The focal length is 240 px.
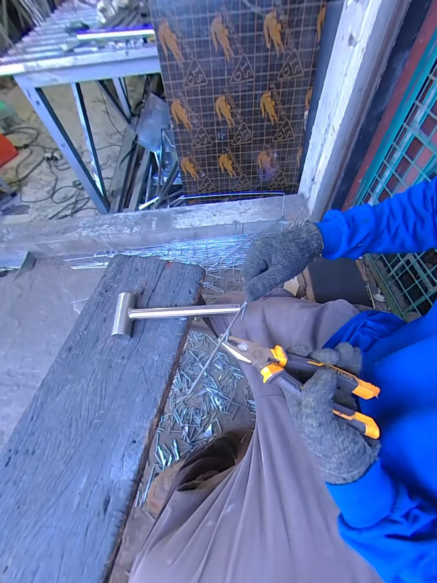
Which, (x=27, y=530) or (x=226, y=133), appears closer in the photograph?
(x=27, y=530)

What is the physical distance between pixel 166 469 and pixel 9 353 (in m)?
0.75

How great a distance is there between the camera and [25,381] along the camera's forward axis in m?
0.88

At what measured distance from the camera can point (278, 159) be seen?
1070mm

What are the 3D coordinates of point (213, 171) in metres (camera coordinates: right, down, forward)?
(-0.024, -0.553, 1.111)

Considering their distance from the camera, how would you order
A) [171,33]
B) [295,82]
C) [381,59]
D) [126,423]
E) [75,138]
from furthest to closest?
[75,138] → [295,82] → [171,33] → [381,59] → [126,423]

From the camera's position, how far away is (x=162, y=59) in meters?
0.82

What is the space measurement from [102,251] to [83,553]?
3.378 ft

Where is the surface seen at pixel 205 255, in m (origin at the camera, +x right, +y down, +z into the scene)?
(-0.060, -0.160, 1.081)

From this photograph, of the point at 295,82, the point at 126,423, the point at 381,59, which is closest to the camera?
the point at 126,423

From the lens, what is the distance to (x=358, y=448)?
0.770 ft

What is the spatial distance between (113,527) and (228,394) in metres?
0.48

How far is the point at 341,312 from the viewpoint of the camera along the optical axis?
457mm

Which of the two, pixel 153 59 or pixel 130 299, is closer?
pixel 130 299

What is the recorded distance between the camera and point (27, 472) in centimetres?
40.1

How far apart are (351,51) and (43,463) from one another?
3.806ft

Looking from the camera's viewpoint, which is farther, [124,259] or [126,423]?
[124,259]

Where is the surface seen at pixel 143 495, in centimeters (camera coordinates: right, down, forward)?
(-21.7, 59.1, 69.3)

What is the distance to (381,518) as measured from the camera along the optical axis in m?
0.22

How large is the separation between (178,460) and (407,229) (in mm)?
793

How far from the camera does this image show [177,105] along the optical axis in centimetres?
92.1

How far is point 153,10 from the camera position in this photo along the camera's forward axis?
2.466ft

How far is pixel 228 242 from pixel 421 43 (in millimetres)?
781
